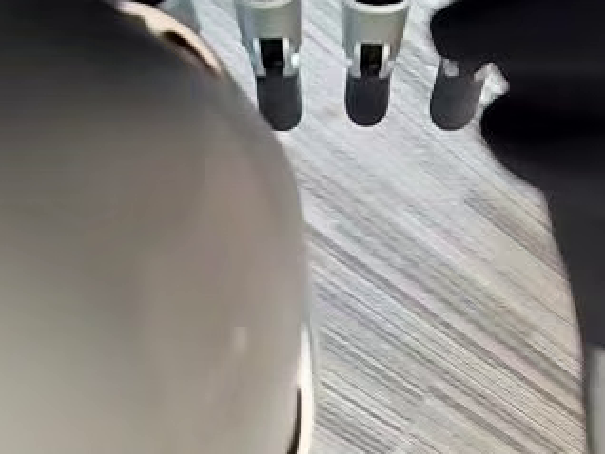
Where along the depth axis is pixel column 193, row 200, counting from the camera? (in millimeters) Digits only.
95
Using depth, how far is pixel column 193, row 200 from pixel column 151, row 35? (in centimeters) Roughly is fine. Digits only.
3
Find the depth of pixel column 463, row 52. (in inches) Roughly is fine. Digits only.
3
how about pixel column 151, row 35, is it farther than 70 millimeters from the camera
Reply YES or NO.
YES
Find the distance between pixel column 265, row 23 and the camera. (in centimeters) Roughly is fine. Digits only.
15
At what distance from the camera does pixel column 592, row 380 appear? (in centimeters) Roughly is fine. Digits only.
7
